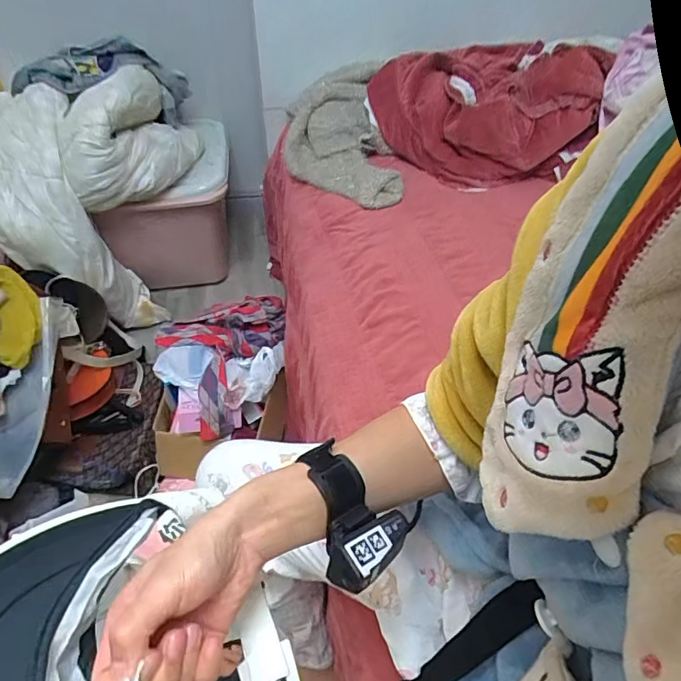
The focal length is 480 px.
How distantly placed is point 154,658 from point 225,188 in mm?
1253

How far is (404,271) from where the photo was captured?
0.905 metres

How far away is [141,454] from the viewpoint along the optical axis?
102.7 centimetres

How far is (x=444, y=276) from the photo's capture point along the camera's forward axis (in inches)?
35.49

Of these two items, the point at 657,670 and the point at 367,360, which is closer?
the point at 657,670

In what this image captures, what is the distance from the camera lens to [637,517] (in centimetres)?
21.5

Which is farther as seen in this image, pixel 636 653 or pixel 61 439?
pixel 61 439

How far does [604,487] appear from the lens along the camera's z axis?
215mm

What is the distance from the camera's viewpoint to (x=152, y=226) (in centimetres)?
133.7

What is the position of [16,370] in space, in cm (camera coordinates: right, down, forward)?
(-58.3, 5.5, 86.9)

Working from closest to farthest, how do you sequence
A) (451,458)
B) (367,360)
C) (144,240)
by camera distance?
(451,458)
(367,360)
(144,240)

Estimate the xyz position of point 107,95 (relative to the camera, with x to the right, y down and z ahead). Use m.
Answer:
(-0.543, -0.570, 1.124)

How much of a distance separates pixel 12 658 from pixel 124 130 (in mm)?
1185

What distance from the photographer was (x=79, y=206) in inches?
45.16

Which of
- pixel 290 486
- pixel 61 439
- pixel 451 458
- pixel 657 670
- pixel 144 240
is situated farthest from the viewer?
pixel 144 240

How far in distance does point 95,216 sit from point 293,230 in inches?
20.34

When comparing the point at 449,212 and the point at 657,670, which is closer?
the point at 657,670

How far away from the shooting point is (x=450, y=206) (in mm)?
1063

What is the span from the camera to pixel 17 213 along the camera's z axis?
111.0 centimetres

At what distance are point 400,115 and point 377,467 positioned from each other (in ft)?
3.230

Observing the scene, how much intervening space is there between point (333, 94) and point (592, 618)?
1.220 m

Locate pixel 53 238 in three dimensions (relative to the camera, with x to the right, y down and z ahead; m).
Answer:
(-0.675, -0.239, 1.135)

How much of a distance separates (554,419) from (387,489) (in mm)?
178
